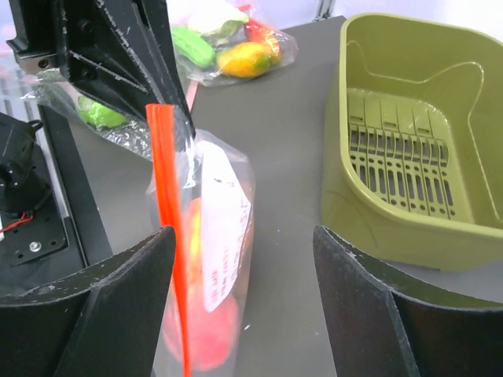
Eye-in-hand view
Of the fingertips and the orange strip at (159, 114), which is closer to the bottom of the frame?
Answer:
The fingertips.
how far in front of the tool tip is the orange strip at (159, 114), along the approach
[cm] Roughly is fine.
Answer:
5 centimeters.
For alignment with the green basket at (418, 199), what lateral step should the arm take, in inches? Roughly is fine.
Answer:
11 inches to the right.
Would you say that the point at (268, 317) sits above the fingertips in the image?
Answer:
No.
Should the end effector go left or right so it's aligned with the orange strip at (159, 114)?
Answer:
Left.
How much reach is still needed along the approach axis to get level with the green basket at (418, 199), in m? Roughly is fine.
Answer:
0.22 meters.
